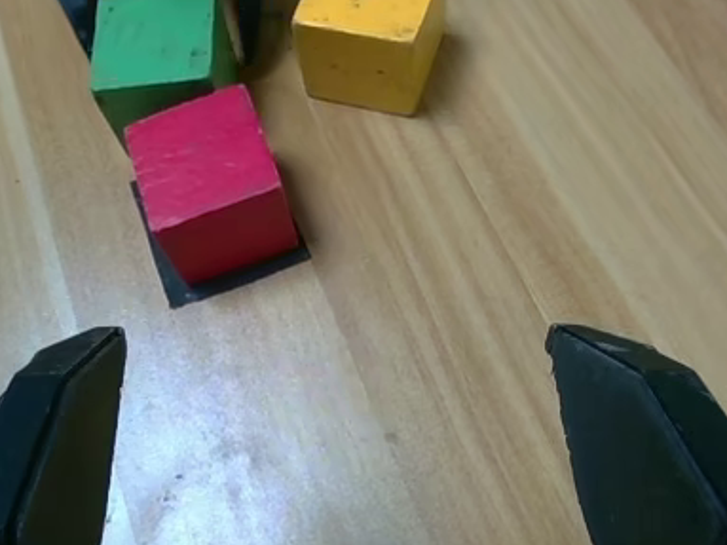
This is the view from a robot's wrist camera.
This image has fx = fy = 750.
- distance between the spot at pixel 357,521 and the thin black square located at 181,281 (inches): 3.8
- distance between the spot at pixel 619,411 and the spot at pixel 466,443 (inches): 4.7
- distance between the spot at pixel 331,120 and the spot at pixel 585,392 (inches): 6.9
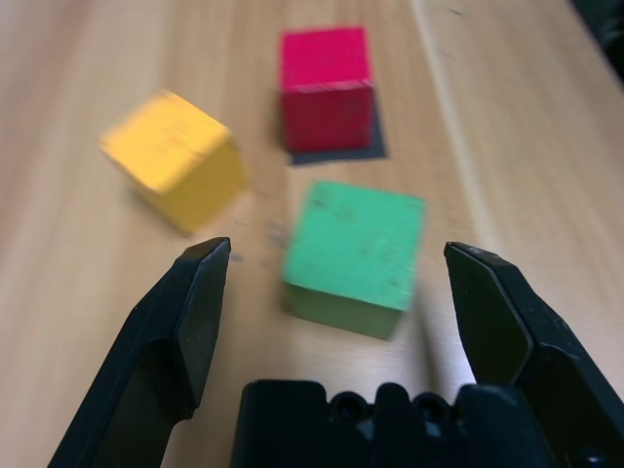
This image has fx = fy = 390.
- distance between the block located at 355,255 and the spot at pixel 379,256 (inches): 0.3
- distance between the spot at pixel 244,283 and the spot at pixel 540,214 (inches): 5.2
- distance between the spot at pixel 500,233 and the spot at pixel 418,298 (inches): 1.9
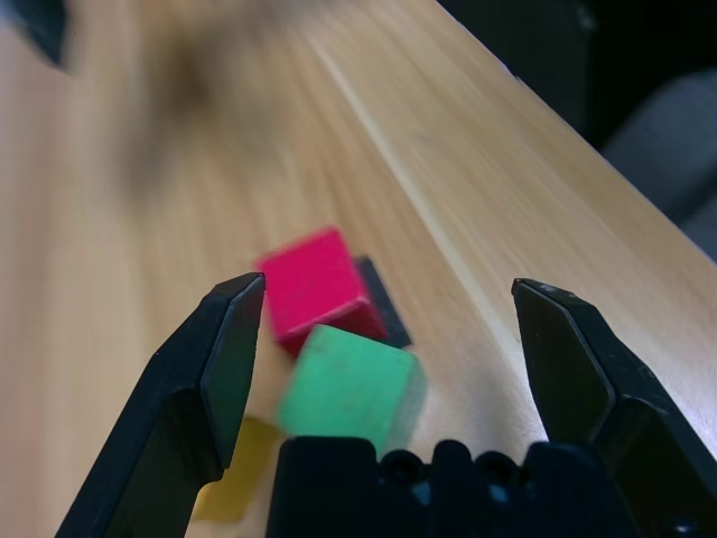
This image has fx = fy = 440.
- distance between the green block located at 350,388 and the red block located at 315,287 (inches): 1.7
- distance between the spot at pixel 680,446 and the spot at pixel 576,290 (inches): 4.8
- distance between the spot at pixel 472,219 and the spot at pixel 291,59 (inches): 8.1
